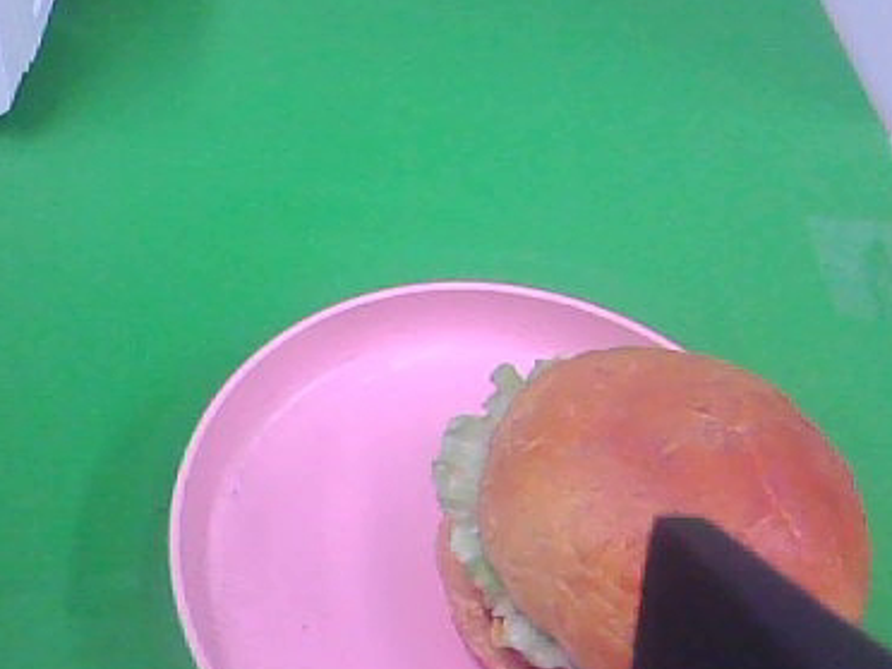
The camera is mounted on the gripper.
How far apart are the fingertips and the pink plate at [303, 586]? Report lengths in centimeters.
=> 27.1 cm.
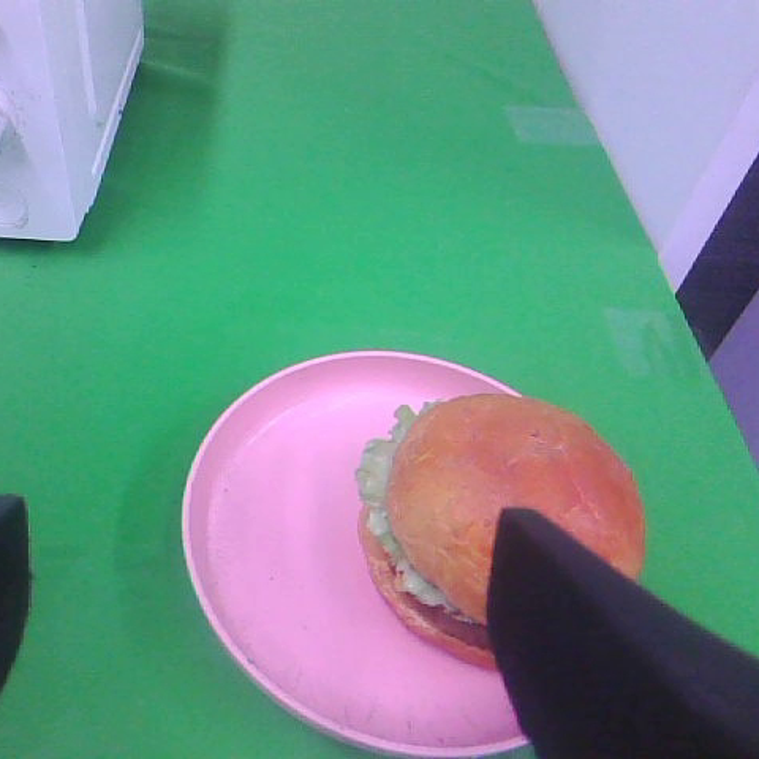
How far apart are the fingertips and the round pink plate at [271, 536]? Report lengths in centimeters.
=> 27.4 cm.
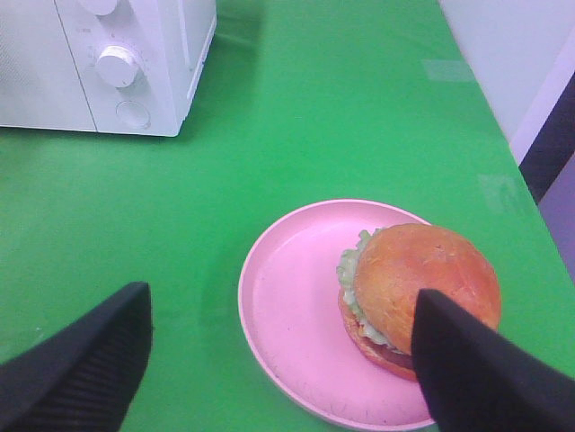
How far apart are the fingertips and the pink plate at [287, 315]? Report lengths in centimeters.
=> 26.9 cm.
